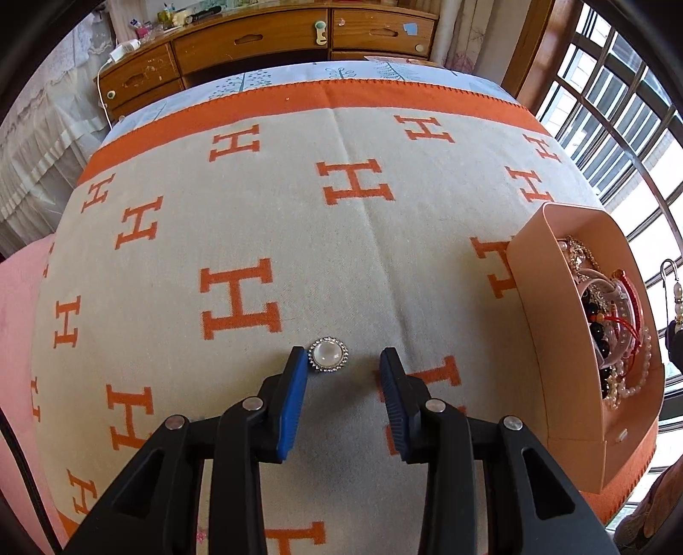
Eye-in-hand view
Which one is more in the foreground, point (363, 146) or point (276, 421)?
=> point (276, 421)
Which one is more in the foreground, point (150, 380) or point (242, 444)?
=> point (242, 444)
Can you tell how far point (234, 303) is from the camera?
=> roughly 13.8 cm
